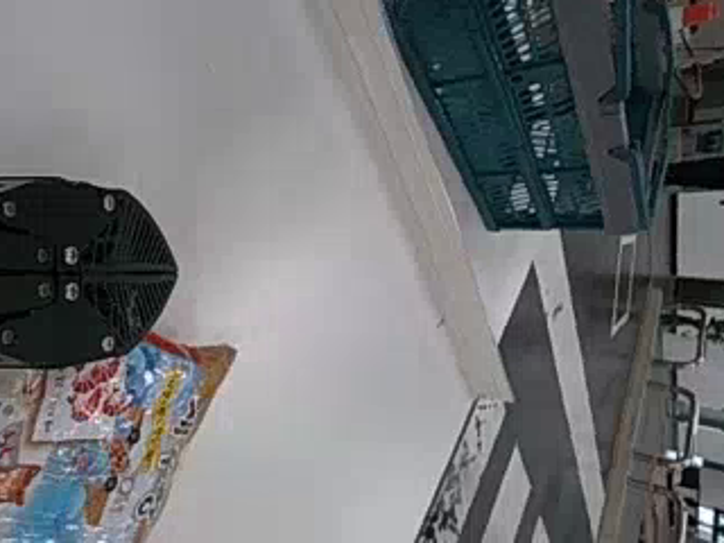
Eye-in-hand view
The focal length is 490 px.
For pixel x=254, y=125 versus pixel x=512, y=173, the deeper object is pixel x=512, y=173.
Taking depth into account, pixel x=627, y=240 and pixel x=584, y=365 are 212 cm apart.
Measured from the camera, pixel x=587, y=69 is 35 cm away.
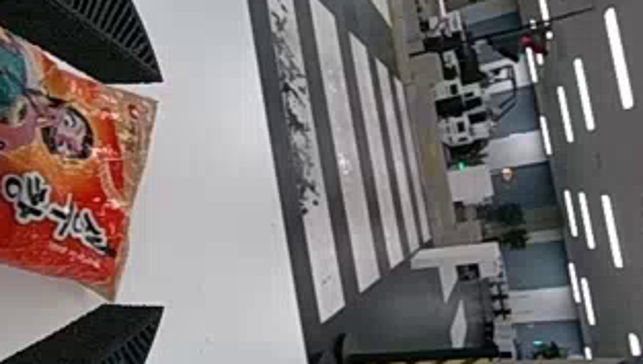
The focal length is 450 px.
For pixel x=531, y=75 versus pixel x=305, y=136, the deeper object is pixel x=531, y=75.
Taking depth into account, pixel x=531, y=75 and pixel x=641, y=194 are 741 cm apart.
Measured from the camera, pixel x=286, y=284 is 64 cm away.
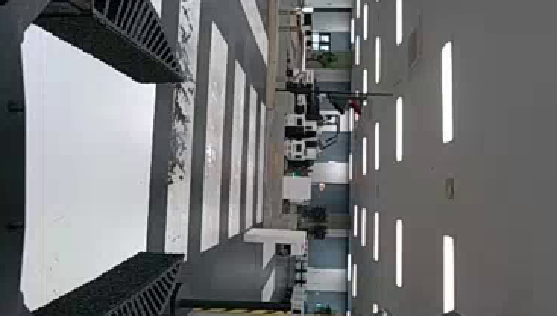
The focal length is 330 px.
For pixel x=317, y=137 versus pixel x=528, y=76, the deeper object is pixel x=317, y=137.
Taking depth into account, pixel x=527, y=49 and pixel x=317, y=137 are 817 cm apart.
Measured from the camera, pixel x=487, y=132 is 302 cm away.
